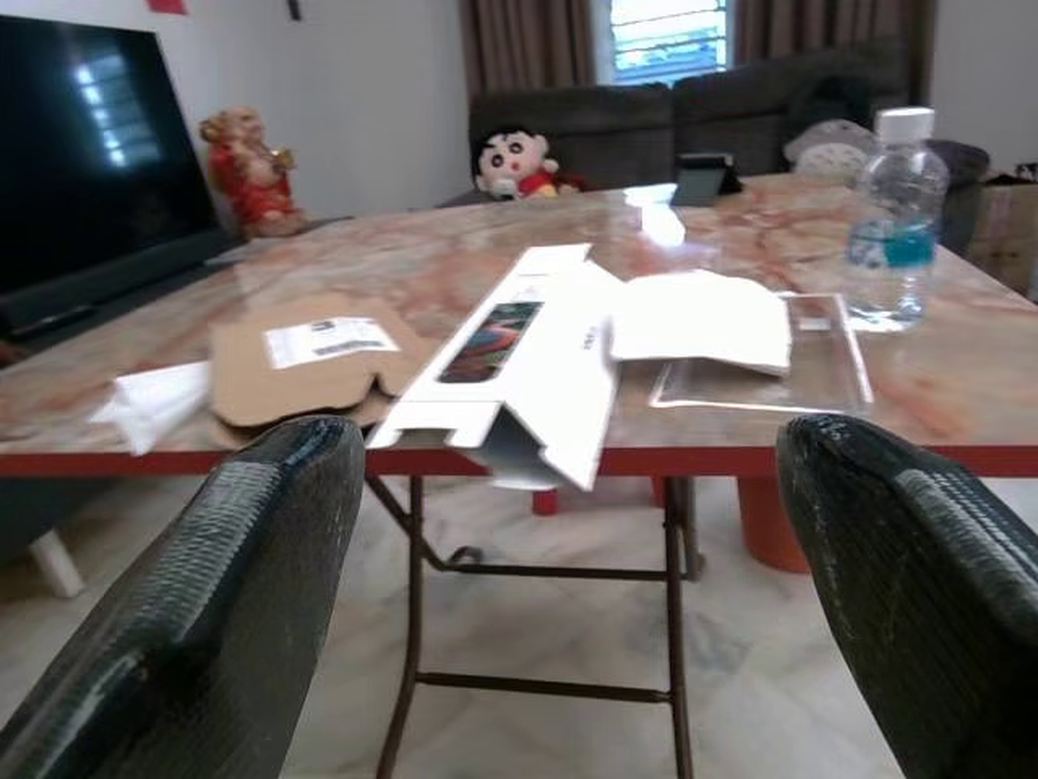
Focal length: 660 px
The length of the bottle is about 0.136 m.
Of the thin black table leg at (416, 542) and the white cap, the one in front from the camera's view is the white cap.
